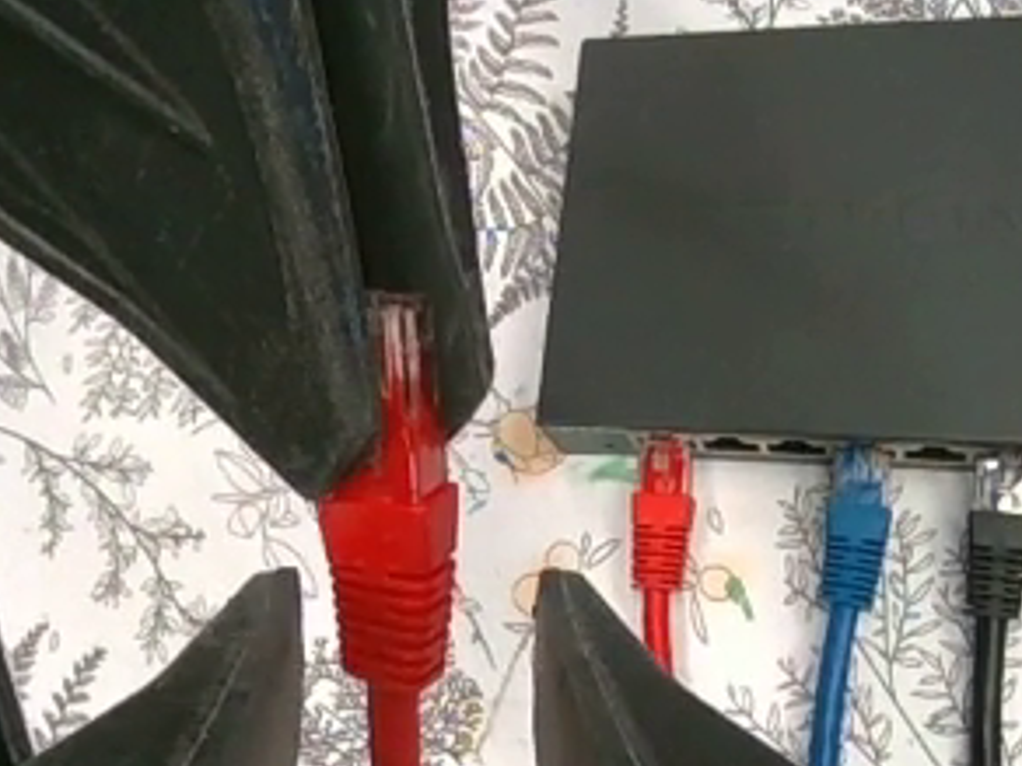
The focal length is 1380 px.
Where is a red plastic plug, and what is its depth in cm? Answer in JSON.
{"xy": [397, 515], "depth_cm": 14.1}
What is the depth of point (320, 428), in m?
0.14
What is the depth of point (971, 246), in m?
0.29
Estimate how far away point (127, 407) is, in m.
0.38
